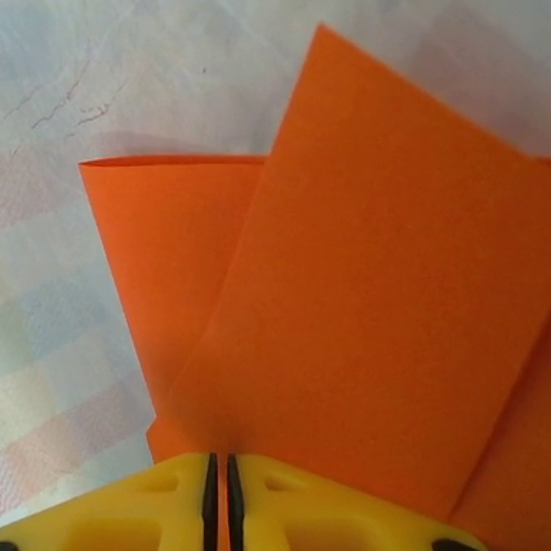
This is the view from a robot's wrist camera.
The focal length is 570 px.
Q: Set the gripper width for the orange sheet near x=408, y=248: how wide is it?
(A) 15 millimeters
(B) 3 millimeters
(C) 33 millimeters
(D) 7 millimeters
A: (C)
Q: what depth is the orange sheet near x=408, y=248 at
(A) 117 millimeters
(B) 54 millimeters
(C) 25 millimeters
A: (B)
